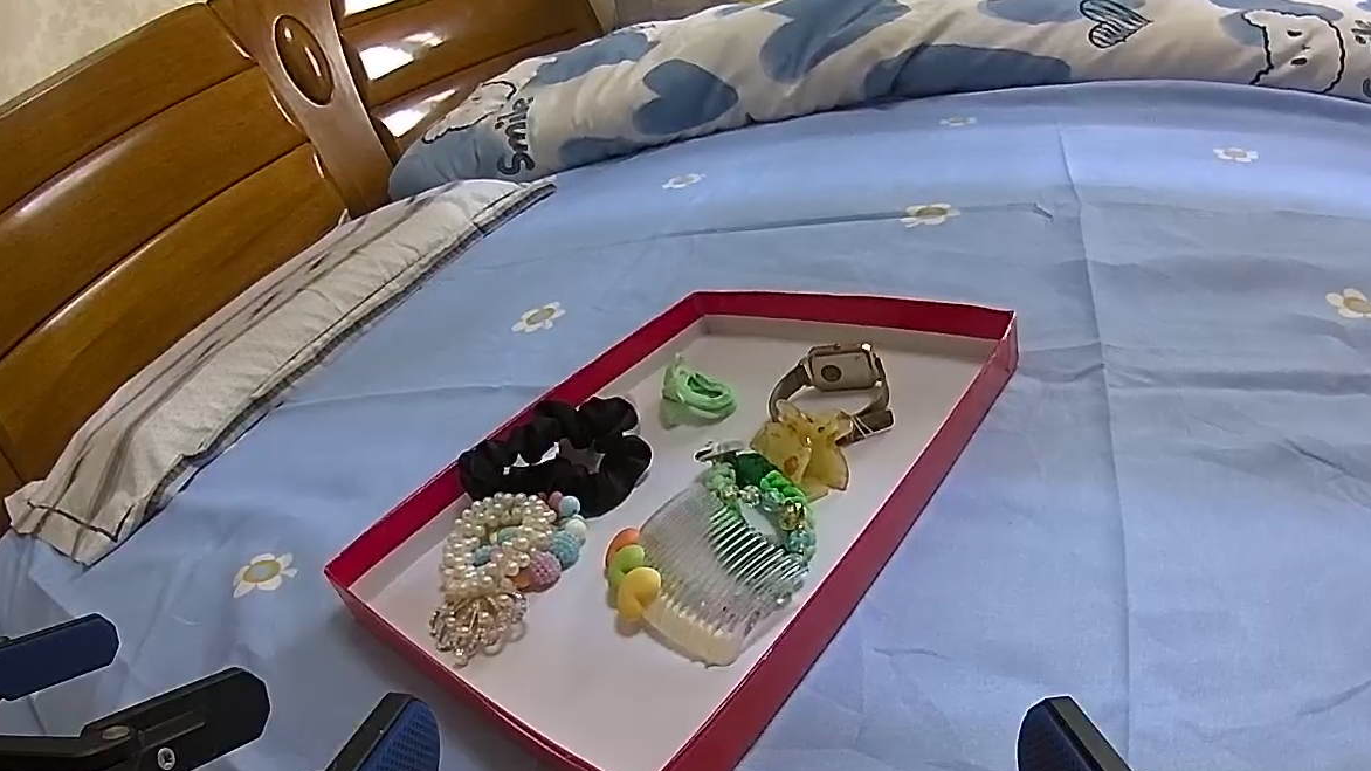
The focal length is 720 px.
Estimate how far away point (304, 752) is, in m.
0.234
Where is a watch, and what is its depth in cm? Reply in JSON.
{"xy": [832, 383], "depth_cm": 35.3}
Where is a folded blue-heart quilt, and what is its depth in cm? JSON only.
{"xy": [1001, 32], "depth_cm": 71.4}
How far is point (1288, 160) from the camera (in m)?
0.464
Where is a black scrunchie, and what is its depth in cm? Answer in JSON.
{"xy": [557, 453], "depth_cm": 32.6}
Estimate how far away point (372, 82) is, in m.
1.054
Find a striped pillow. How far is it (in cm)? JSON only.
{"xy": [264, 371], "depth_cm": 60.5}
